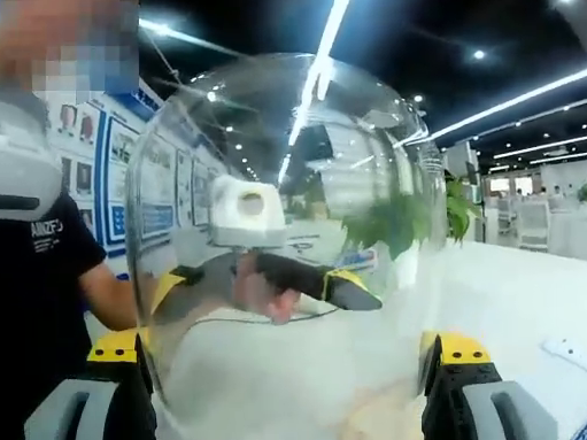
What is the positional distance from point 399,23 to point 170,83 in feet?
9.404

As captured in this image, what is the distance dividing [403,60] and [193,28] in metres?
2.518

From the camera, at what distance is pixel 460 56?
6.423 ft

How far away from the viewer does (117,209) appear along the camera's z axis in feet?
5.592

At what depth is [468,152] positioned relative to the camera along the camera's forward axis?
352.4 cm

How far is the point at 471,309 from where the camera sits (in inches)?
14.44

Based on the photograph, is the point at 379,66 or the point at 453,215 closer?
the point at 453,215

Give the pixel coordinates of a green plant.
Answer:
(408, 222)

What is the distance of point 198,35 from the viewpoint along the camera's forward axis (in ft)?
6.235

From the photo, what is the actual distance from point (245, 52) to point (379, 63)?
5.571 feet

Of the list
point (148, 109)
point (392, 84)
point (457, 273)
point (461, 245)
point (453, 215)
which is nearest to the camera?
point (453, 215)

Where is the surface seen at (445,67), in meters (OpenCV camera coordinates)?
(2.020, -1.998, 2.255)

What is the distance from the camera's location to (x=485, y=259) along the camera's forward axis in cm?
66.9

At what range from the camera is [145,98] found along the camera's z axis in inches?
82.18

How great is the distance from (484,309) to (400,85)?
3.527m

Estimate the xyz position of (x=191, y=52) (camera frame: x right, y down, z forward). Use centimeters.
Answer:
(-119.3, -197.0, 215.8)

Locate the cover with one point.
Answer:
[279, 140]

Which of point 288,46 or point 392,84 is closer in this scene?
point 288,46

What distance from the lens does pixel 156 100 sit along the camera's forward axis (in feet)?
7.803
